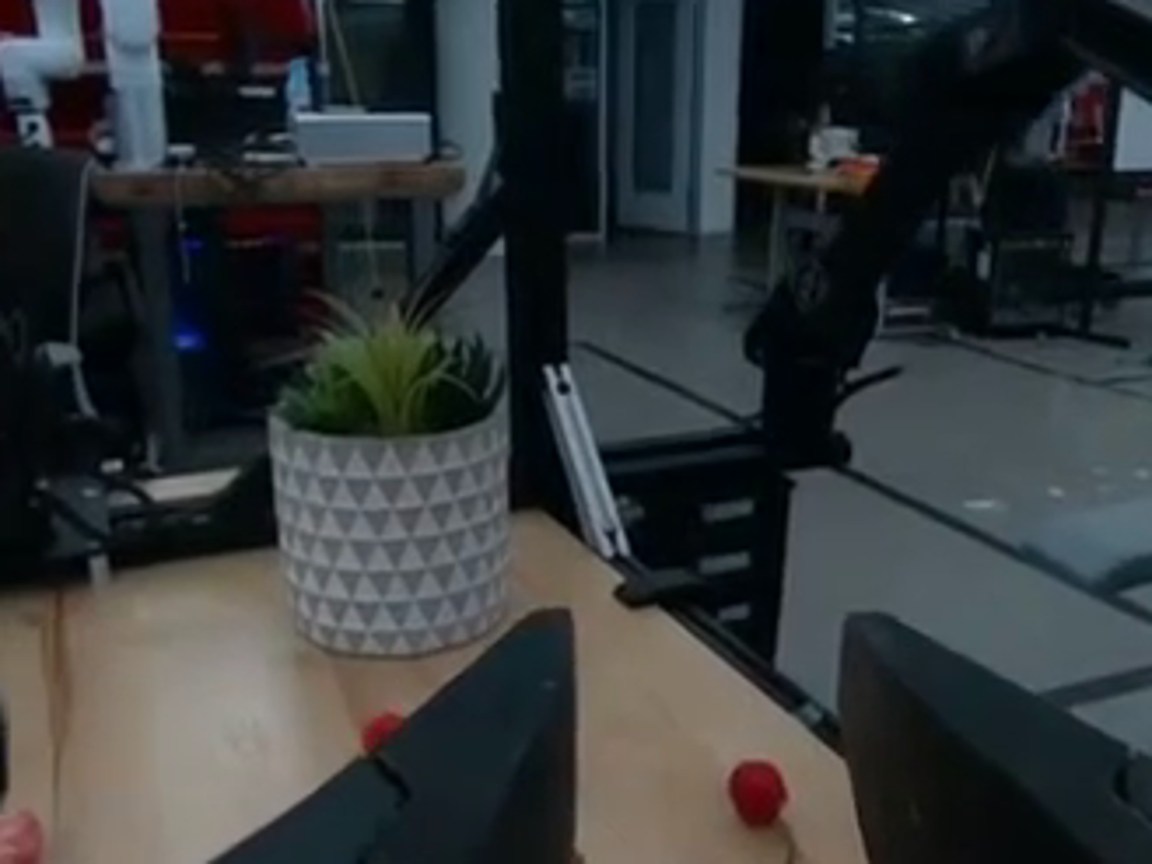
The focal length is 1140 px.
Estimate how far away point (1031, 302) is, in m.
5.21
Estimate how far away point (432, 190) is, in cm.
256.2
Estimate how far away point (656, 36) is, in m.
5.50
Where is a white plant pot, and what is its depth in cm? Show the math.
Pixel: (393, 505)
Edges: (283, 539), (510, 536)
Apparent span = √((510 − 283)² + (539 − 536)²) = 227 px
Physical span ≈ 12.6 cm
Depth = focal length × physical span / apparent span = 1140 × 12.6 / 227 = 63.3 cm
